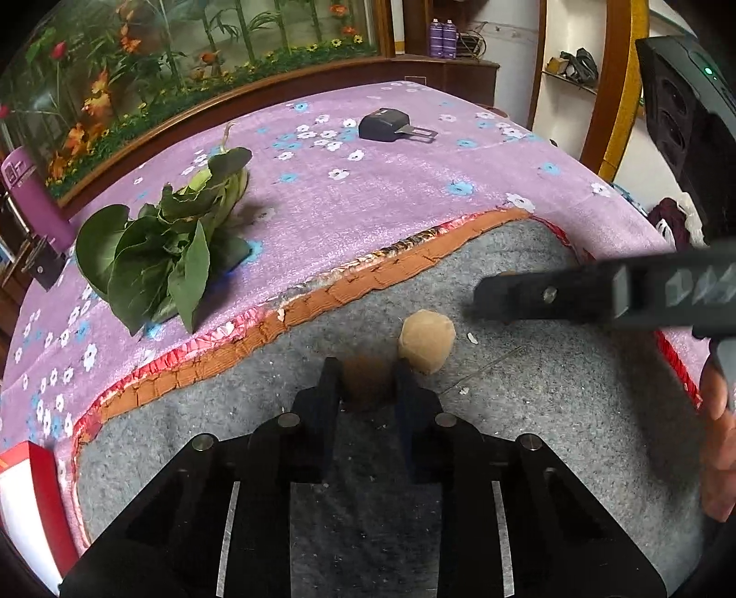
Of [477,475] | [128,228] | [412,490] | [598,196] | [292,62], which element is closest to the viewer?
[477,475]

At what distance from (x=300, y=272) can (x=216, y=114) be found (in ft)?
3.69

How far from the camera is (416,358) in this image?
12.0cm

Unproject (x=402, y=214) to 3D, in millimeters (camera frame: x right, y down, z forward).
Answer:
(28, -64, 201)

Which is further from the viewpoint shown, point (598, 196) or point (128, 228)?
point (598, 196)

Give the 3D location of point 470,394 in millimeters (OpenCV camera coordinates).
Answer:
(49, 43, 119)

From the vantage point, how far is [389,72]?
3.325ft

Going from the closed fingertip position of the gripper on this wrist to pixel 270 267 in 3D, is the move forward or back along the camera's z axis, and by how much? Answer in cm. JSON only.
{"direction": "forward", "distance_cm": 4.7}

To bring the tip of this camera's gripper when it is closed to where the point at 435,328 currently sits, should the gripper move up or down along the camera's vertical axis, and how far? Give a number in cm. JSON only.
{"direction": "up", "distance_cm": 2.2}

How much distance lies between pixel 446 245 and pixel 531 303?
0.07 metres

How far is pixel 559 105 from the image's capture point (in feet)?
2.68

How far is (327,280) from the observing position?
15.3 centimetres

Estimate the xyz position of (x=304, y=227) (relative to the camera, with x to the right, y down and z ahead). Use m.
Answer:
(-0.044, -0.055, 0.203)

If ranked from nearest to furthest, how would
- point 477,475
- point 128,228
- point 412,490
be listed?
point 477,475
point 412,490
point 128,228

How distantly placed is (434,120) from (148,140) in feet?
3.61

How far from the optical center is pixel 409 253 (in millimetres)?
161

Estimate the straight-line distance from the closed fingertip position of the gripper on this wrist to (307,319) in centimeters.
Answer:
4.0

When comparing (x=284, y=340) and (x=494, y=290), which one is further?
(x=284, y=340)

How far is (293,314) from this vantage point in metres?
0.14

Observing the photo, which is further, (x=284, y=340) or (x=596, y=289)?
(x=284, y=340)

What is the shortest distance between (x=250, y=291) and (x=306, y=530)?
13.6cm

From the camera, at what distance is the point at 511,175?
0.747 ft

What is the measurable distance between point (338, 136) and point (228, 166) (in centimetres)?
21.1

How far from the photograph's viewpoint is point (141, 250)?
138mm

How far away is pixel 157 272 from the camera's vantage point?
0.15m

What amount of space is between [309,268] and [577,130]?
4.572 ft

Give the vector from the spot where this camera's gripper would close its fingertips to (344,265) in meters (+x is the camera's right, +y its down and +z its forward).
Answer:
(-0.011, -0.054, 0.029)
